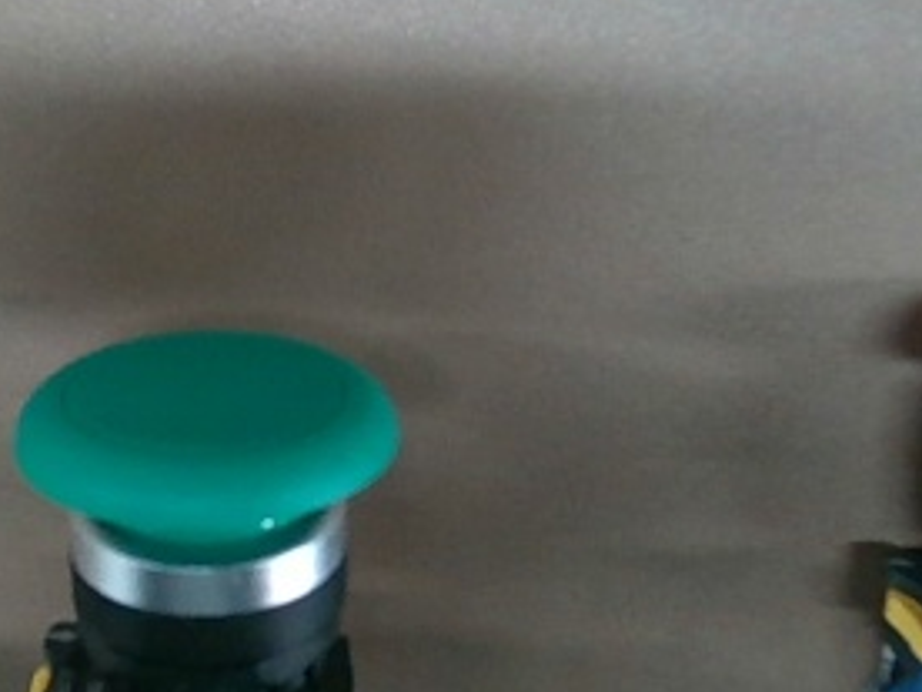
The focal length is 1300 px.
**Could a parallel gripper set to 6 cm close around the green-capped button at (192, 439)? (yes/no)**
yes

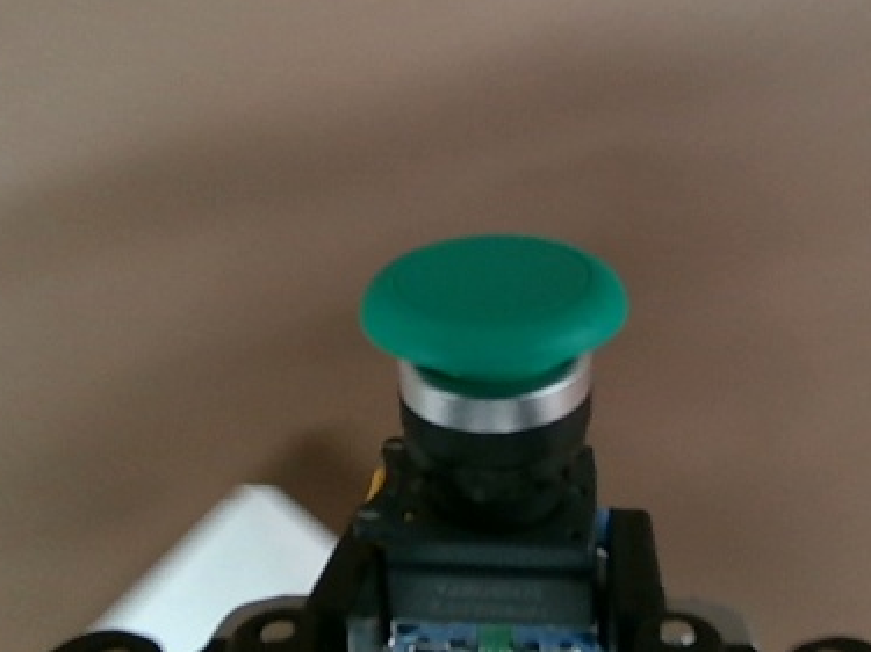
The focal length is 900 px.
**Could a parallel gripper set to 2.2 cm close around the green button at (491, 314)? (yes/no)**
no

